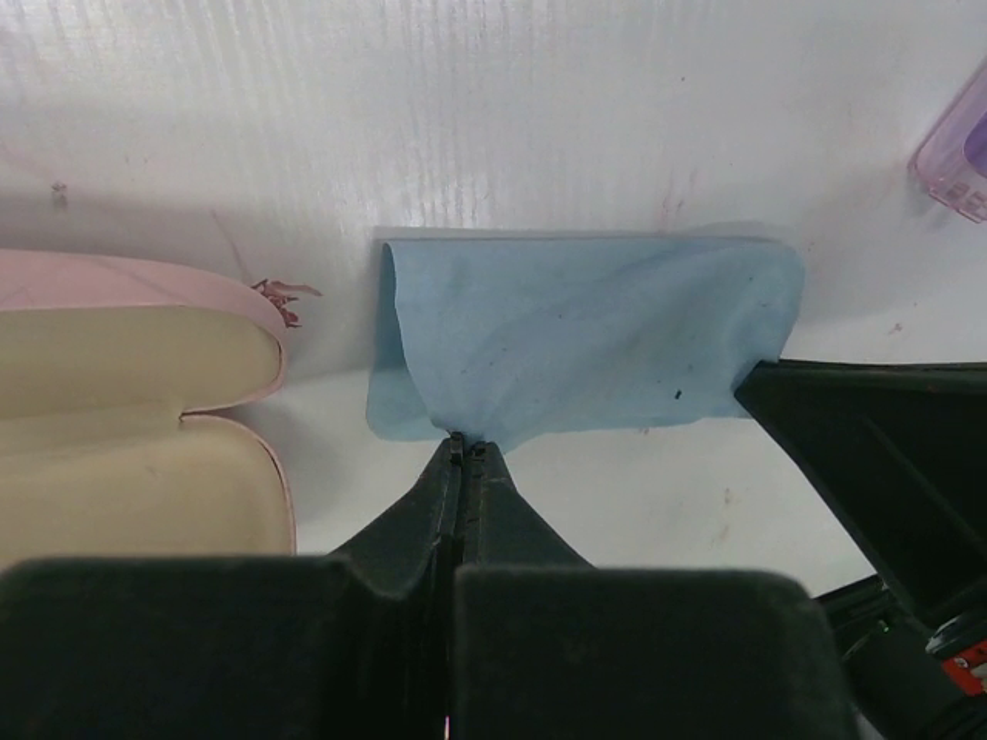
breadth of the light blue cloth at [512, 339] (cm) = 6
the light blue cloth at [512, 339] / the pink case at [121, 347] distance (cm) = 10
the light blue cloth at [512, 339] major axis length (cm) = 13
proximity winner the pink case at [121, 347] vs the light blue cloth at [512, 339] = pink case
